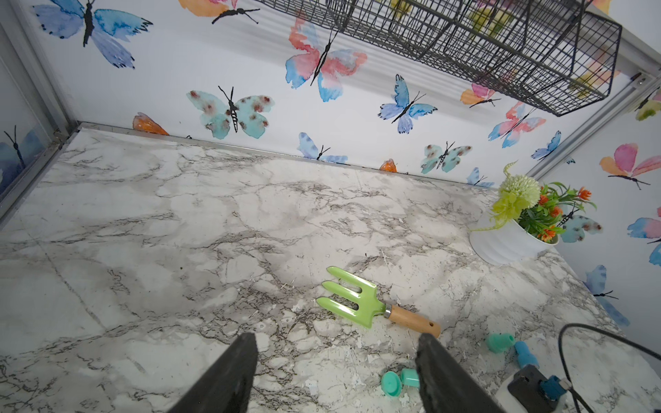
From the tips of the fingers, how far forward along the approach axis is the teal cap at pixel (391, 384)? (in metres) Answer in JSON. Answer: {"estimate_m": 0.113}
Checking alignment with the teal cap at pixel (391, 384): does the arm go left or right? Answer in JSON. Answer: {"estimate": "right"}
